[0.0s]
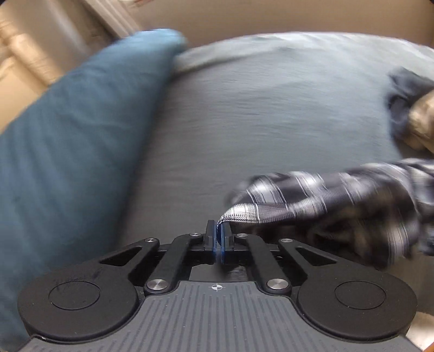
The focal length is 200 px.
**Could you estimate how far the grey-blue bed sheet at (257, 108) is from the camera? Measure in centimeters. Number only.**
39.0

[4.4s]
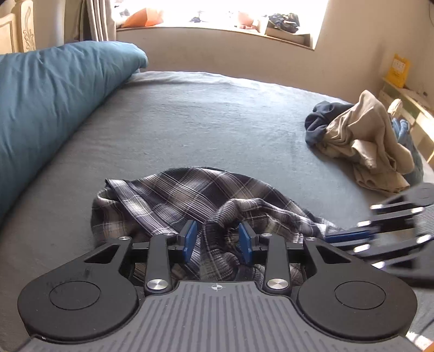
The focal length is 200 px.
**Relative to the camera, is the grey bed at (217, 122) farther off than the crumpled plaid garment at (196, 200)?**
Yes

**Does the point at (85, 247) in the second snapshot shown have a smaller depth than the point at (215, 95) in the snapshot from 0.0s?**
Yes

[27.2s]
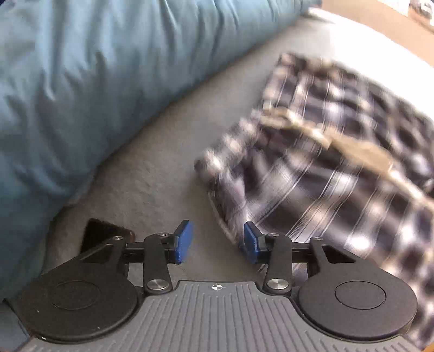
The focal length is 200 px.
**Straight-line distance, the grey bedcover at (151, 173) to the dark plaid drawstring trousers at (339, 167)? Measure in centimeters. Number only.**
21.8

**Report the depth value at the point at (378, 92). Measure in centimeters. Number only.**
24.7

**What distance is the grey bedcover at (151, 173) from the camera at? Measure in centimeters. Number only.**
22.8

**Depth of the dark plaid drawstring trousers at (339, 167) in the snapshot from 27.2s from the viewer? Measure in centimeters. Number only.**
19.8

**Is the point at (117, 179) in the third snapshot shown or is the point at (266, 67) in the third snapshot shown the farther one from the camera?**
point at (266, 67) in the third snapshot shown

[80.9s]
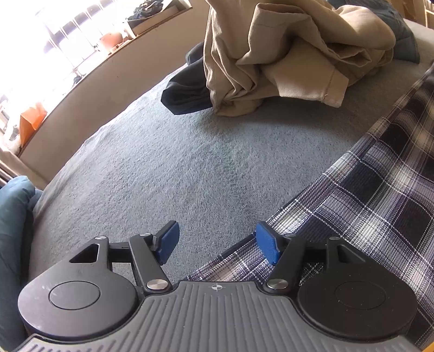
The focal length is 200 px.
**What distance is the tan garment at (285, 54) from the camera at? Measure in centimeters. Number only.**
16.6

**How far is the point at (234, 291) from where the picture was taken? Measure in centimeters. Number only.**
6.0

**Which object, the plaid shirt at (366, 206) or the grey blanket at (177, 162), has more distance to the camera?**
grey blanket

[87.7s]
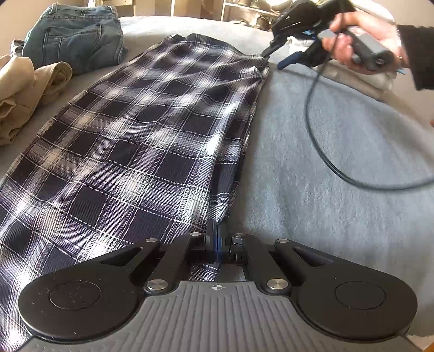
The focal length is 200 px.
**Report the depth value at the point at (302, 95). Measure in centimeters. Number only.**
27.9

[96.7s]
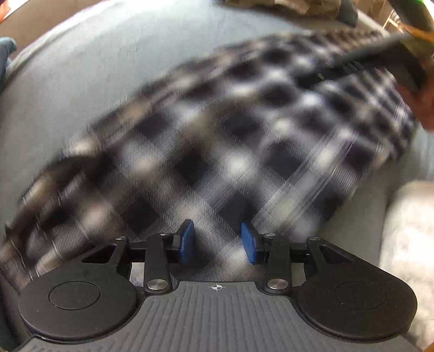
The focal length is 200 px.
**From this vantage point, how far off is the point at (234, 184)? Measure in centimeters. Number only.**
15.8

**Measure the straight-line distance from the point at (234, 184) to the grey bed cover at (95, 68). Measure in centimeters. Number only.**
25.1

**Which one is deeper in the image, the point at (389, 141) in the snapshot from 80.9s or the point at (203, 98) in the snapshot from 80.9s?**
point at (203, 98) in the snapshot from 80.9s

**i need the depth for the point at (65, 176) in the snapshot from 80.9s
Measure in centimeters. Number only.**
38.9

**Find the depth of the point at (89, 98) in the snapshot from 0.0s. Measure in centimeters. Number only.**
31.9

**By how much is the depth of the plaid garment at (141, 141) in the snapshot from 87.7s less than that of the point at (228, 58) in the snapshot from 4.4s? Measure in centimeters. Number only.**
91.5

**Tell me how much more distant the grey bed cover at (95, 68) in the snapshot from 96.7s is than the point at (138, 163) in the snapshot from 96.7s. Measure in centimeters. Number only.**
5.3

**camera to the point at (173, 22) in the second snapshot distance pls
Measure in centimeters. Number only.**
108.8

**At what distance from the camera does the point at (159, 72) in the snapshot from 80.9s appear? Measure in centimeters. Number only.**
93.4

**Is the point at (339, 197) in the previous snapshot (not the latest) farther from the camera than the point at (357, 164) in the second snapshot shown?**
No

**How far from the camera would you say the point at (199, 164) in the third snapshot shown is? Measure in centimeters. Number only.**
21.6

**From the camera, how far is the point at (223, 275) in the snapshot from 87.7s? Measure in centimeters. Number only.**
12.7

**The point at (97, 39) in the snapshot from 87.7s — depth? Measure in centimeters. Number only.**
22.7

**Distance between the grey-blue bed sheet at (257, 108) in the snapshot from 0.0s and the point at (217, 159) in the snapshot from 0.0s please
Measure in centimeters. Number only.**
14.1

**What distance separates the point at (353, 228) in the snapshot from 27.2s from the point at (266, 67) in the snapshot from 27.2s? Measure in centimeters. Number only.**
28.0

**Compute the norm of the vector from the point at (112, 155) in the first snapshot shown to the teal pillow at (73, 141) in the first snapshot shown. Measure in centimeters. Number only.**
8.5

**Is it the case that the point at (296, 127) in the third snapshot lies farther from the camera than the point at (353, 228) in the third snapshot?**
Yes

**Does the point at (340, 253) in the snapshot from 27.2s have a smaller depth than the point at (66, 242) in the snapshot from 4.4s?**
Yes

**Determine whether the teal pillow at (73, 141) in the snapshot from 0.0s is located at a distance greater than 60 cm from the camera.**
No

